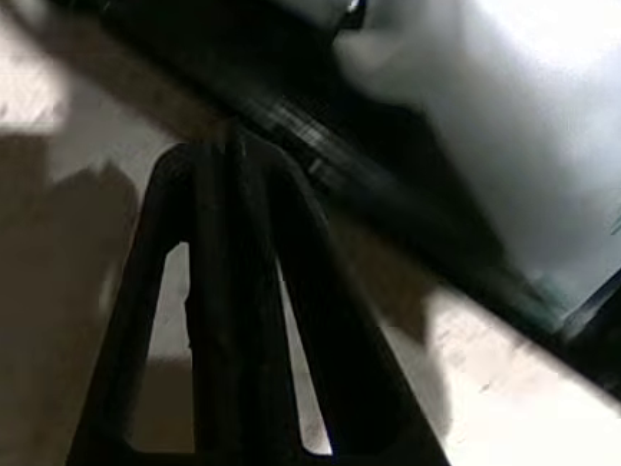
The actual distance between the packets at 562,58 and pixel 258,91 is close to 54 mm.
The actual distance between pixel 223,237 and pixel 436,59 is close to 74 mm.
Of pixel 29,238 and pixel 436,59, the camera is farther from pixel 29,238.
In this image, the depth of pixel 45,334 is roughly 203 mm.
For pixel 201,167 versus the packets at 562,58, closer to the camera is pixel 201,167.
